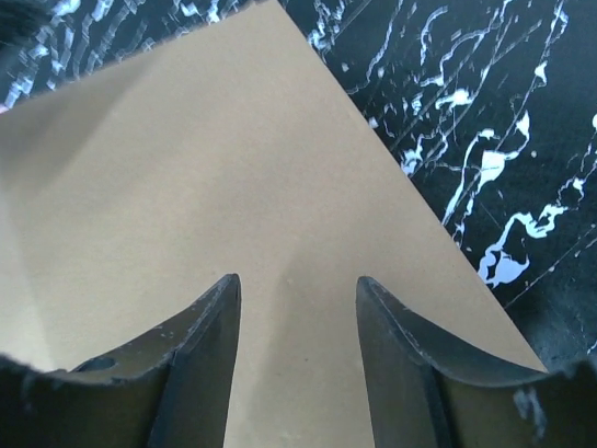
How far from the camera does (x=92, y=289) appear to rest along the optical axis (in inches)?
7.82

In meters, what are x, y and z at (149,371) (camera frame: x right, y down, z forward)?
(-0.024, 0.024, 0.068)

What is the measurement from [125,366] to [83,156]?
183 mm

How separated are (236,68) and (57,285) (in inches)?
5.67

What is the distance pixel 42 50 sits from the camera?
0.443 m

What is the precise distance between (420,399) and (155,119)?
0.668 feet

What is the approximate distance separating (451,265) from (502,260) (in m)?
0.072

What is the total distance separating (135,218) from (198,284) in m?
0.048

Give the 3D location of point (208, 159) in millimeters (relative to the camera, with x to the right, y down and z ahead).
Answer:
(-45, -33, 217)

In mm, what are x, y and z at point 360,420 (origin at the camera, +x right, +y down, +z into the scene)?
(24, 77, 166)

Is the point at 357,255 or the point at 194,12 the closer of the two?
the point at 357,255

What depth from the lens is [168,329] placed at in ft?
0.313

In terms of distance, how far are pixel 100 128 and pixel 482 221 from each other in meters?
0.220

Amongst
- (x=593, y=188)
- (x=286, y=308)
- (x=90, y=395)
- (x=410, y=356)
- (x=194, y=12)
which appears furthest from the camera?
(x=194, y=12)

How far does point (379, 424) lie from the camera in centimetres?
10.8

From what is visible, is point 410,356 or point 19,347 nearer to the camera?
point 410,356

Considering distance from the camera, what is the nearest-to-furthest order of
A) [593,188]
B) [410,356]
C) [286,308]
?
1. [410,356]
2. [286,308]
3. [593,188]

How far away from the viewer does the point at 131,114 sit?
0.760 feet

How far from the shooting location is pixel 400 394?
8.5 centimetres

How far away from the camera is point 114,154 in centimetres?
22.3

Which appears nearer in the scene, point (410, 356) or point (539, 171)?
point (410, 356)

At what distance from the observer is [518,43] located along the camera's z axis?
259mm

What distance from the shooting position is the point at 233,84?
233 millimetres
